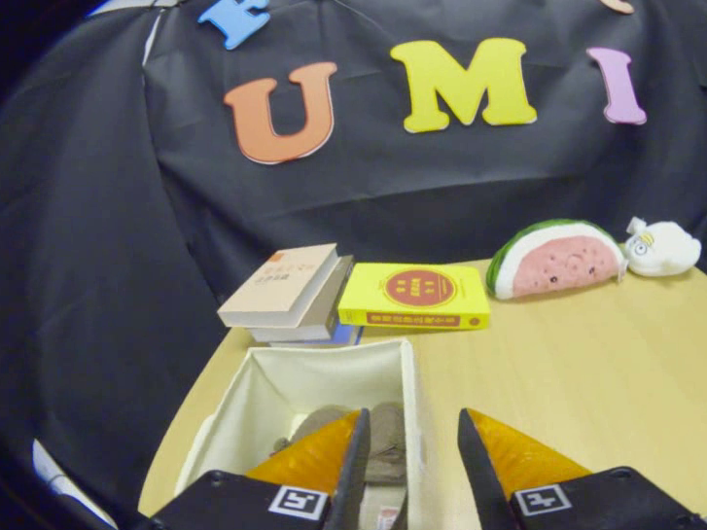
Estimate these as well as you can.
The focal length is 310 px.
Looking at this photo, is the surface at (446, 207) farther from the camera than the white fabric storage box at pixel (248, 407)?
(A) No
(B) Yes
B
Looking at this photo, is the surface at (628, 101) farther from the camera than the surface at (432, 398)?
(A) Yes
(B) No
A
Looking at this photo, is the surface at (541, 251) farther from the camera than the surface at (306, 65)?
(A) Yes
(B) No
B
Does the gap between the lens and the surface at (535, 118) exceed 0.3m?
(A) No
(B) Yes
B
